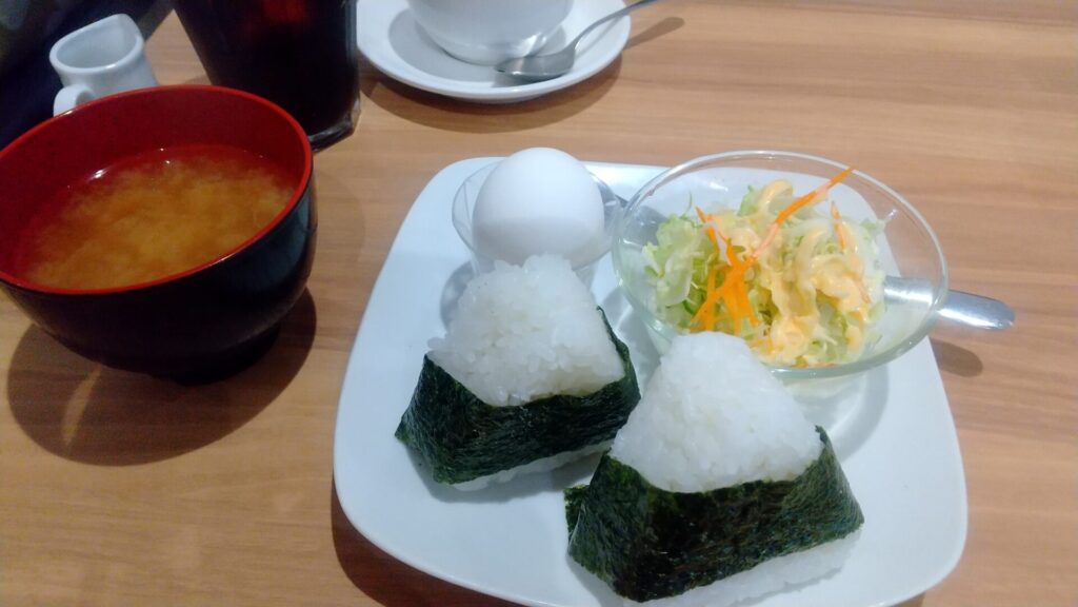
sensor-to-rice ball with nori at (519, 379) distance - 0.253 m
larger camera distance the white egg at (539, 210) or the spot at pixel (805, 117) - The spot at pixel (805, 117)
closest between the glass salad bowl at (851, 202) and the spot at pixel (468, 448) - The spot at pixel (468, 448)
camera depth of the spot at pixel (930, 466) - 0.270 m
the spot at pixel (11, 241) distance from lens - 0.274 m
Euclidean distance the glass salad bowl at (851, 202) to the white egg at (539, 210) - 0.124 m
